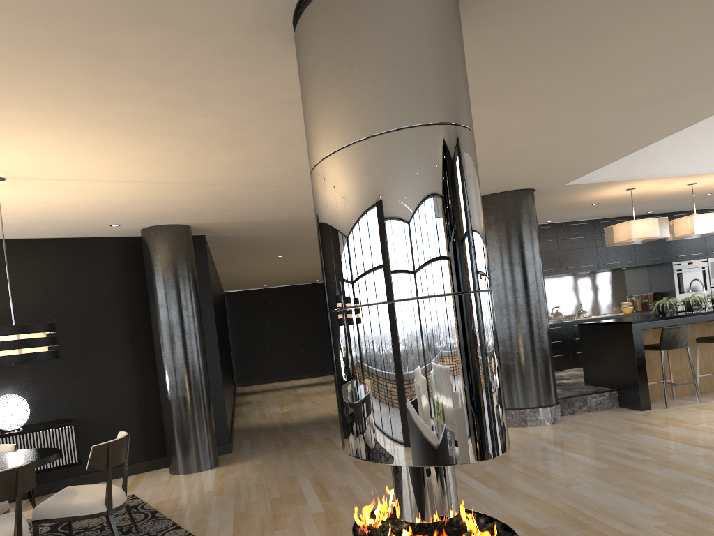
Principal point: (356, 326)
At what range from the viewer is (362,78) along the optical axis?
2.20 meters

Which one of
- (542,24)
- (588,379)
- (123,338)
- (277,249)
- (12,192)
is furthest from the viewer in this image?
(277,249)

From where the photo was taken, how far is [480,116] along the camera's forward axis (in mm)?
4223

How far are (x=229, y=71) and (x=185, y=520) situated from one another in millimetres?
3512

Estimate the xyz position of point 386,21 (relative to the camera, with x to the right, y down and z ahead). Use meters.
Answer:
(0.10, -1.06, 2.14)

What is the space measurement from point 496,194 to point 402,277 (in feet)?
17.6

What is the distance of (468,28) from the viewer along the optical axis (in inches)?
114

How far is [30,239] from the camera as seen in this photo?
6.60 meters

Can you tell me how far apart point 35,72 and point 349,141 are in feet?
5.35

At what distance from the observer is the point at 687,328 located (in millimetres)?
7284

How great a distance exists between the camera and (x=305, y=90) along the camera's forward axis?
2.52m

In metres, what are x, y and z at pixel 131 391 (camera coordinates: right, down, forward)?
(-2.59, 0.74, 7.07)

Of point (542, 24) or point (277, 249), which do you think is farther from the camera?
point (277, 249)

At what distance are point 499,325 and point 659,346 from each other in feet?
6.43

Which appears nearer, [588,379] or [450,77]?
[450,77]

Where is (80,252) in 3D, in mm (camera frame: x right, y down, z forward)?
(-3083, -825, 6864)

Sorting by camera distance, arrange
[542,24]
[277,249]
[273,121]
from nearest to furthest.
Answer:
[542,24] → [273,121] → [277,249]

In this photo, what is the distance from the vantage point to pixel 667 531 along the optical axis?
361 centimetres

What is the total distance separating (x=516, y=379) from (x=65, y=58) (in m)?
5.73

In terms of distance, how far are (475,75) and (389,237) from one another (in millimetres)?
1787

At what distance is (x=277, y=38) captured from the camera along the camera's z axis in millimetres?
2771

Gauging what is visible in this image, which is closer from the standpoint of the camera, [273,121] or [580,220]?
[273,121]

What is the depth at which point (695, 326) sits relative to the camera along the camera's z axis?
319 inches
